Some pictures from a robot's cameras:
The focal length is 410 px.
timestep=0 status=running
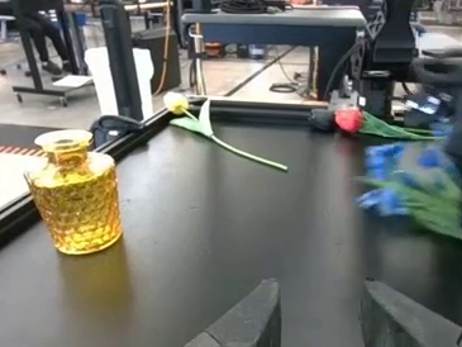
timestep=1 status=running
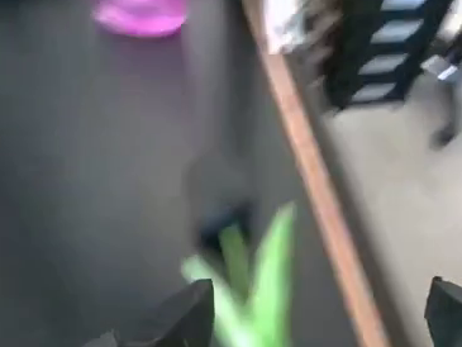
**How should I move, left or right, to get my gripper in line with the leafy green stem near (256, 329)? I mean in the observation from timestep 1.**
left

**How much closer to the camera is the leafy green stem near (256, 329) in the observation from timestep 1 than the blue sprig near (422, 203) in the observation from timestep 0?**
8.1 inches

